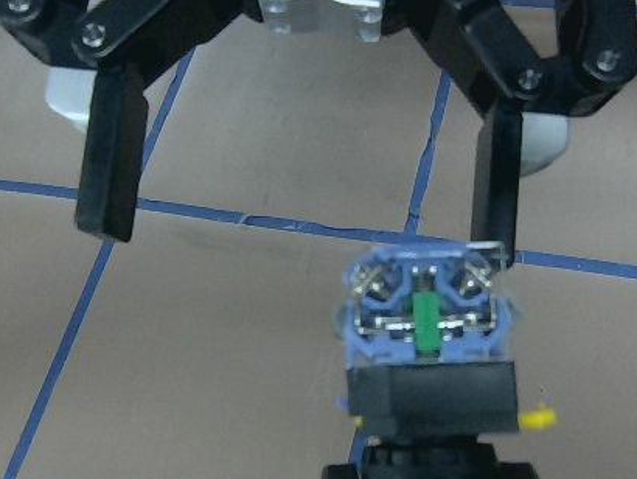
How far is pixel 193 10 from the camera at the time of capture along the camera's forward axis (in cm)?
18.1

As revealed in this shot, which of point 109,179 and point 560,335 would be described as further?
point 560,335

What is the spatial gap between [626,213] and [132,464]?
1.271ft

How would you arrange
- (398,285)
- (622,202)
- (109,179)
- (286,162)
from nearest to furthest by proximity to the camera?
(398,285), (109,179), (622,202), (286,162)

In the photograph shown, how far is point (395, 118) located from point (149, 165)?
0.209 meters

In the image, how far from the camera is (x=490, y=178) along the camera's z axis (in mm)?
167

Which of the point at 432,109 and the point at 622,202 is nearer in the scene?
the point at 622,202

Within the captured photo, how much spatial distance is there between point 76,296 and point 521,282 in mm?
339

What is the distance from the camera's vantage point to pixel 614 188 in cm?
51.1

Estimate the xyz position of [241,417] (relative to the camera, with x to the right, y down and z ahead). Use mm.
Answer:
(-52, 122, 498)

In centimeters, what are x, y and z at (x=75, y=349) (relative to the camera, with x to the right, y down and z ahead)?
(-18.1, 8.2, 55.2)

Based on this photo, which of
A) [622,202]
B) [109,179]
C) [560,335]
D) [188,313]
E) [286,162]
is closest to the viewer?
[109,179]

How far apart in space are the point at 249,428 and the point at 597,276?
26.1cm

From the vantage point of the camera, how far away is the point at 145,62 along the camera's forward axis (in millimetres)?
183

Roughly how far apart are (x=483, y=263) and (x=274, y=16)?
0.086 m

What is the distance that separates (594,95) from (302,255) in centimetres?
38.3

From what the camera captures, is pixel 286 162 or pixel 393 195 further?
pixel 286 162

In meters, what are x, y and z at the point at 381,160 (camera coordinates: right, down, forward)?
(0.050, -0.062, 0.567)

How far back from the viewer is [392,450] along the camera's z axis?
13.7cm

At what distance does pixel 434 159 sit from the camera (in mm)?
556

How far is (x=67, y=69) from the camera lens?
0.179 metres

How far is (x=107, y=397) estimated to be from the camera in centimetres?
52.8

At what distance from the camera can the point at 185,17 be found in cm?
18.1
